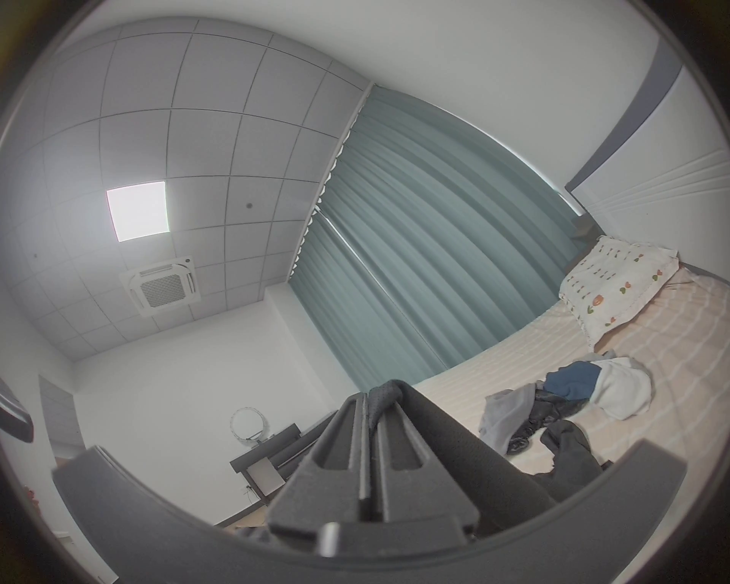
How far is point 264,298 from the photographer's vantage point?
353.4 centimetres

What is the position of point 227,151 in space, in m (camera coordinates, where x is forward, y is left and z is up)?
(1.319, 1.242, 1.270)

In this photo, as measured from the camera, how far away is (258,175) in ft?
5.66

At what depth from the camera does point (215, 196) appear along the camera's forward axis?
62.36 inches

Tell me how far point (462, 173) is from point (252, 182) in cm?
202.5

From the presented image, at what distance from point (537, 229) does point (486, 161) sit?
24.88 inches

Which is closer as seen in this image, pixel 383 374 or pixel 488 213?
pixel 488 213

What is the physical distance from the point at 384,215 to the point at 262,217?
1503 mm

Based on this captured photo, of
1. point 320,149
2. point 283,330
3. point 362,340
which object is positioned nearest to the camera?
point 320,149

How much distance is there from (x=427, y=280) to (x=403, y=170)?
1056 millimetres

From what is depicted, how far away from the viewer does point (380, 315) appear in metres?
2.30

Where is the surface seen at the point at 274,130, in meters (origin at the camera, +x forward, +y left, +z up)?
(1.440, 0.850, 1.536)

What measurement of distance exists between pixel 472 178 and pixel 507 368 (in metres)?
1.36

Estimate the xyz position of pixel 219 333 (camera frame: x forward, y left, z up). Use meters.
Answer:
(2.799, 2.402, -0.681)

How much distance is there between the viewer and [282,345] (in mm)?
3207

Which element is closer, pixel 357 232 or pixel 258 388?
pixel 357 232

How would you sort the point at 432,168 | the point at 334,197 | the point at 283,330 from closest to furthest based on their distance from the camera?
the point at 432,168 → the point at 334,197 → the point at 283,330

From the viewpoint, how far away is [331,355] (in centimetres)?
315.4

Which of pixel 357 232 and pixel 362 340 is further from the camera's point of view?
pixel 362 340

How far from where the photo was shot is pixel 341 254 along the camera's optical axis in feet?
8.10

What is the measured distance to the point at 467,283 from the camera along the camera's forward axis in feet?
5.08

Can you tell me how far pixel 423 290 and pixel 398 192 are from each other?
0.97 metres

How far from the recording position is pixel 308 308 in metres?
3.36
